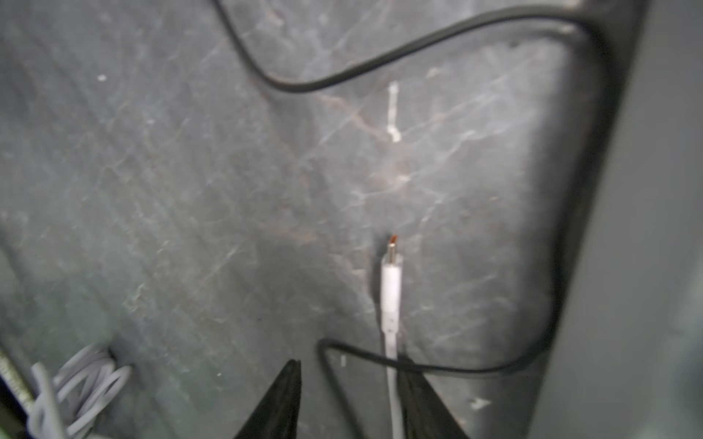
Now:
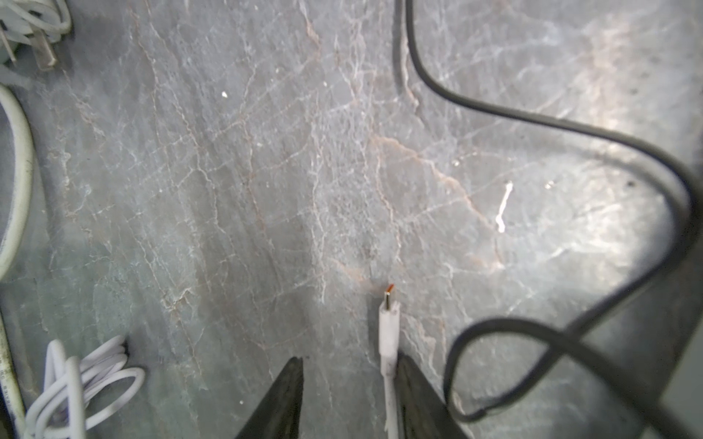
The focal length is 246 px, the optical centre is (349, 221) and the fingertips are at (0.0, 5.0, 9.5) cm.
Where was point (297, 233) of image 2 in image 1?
[213, 203]
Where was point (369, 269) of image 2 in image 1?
[287, 219]
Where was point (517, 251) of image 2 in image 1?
[417, 157]
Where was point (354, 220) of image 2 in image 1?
[259, 173]
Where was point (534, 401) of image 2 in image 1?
[465, 304]
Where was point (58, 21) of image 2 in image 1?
out of view
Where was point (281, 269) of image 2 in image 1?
[210, 243]
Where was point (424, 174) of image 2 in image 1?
[309, 102]
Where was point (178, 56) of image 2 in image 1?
[45, 49]
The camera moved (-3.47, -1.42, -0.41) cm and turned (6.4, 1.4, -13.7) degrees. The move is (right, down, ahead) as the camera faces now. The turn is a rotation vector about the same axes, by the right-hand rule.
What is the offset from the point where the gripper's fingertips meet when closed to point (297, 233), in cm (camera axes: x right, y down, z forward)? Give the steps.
In image 1: (213, 203)
Lens distortion: small
With the camera's turn undone = (213, 203) rotated by (-6.4, -1.4, 13.7) degrees = (211, 198)
Parallax in x = 211 - 297 = -86 px
Pixels from centre = 211 - 349 = -138 px
Depth = (focal length * move right - pixels from centre * move ahead) / parallax = (246 * (-3.47) - (-138) * (-0.41)) / (-86) = (-853.62 - 56.58) / (-86) = -910.2 / (-86) = 10.6 cm
Right of the camera = (x - centre x) * depth / focal length = (297 - 349) * 10.6 / 246 = -2.2 cm
Down from the camera = (y - centre y) * depth / focal length = (233 - 221) * 10.6 / 246 = 0.5 cm
Offset = (right, down, depth) - fingertips = (-2.2, 0.5, 10.6) - (0.0, 5.0, 9.5) = (-2.2, -4.5, 1.1) cm
Between the fingers? no
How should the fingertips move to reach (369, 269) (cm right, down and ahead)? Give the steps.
In image 1: (287, 219)
Lens distortion: small
With the camera's turn undone = (287, 219) rotated by (-6.4, -1.4, 13.7) degrees = (279, 231)
Parallax in x = 279 - 369 = -90 px
Pixels from centre = 279 - 349 = -70 px
Depth = (focal length * move right - pixels from centre * move ahead) / parallax = (246 * (-3.47) - (-70) * (-0.41)) / (-90) = (-853.62 - 28.7) / (-90) = -882.32 / (-90) = 9.8 cm
Right of the camera = (x - centre x) * depth / focal length = (369 - 349) * 9.8 / 246 = 0.8 cm
Down from the camera = (y - centre y) * depth / focal length = (269 - 221) * 9.8 / 246 = 1.9 cm
Offset = (right, down, depth) - fingertips = (0.8, 1.9, 9.8) - (0.0, 5.0, 9.5) = (0.8, -3.1, 0.3) cm
Between the fingers? no
